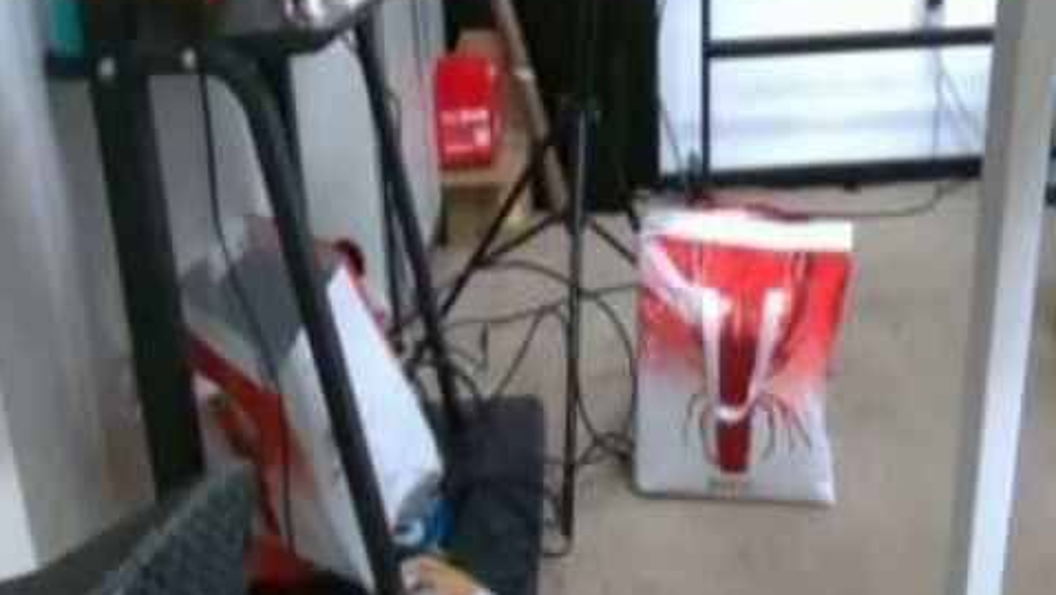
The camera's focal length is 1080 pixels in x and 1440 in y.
For the bag at 741,284, the width is 0.26 meters.
From the viewpoint of this photo, the bag at 741,284 is 1.47 meters away.
